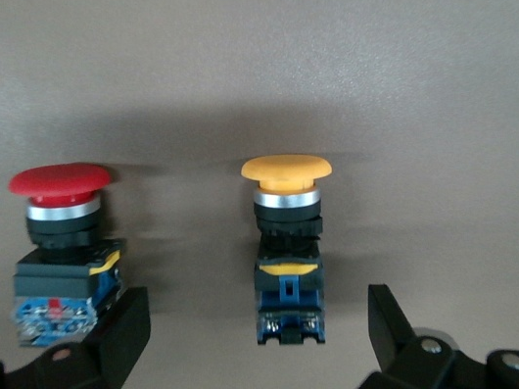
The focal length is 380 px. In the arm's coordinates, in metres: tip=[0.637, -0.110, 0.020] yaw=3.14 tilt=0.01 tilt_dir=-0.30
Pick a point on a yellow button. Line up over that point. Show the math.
Yellow button: pixel (286, 247)
Spot straight below the gripper: (258, 293)
Error right in the picture: about 0.012 m
Error up in the picture: about 0.020 m
Picture right, in the arm's axes = (cos(yaw), sin(yaw)) = (cos(3.14), sin(3.14)) = (-1.000, 0.002)
Picture up, in the arm's axes = (-sin(yaw), cos(yaw)) = (-0.002, -1.000)
Move = error right * picture right + error up * picture up = 0.012 * (-1.000, 0.002) + 0.020 * (-0.002, -1.000) = (-0.012, -0.020) m
New position = tip + move = (0.637, -0.110) + (-0.012, -0.020) = (0.625, -0.130) m
Length of the move = sqrt((-0.012)^2 + (-0.020)^2) = 0.023 m
Lined up before the move (within 0.02 m)? 0.023 >= 0.02, so no
